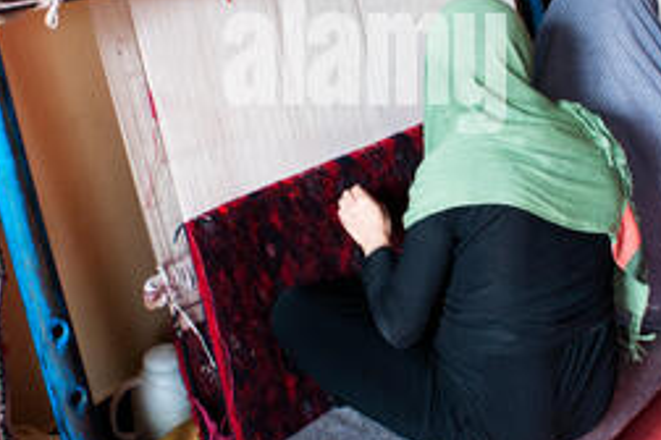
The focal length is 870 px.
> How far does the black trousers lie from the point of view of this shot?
Close to 1.59 meters.
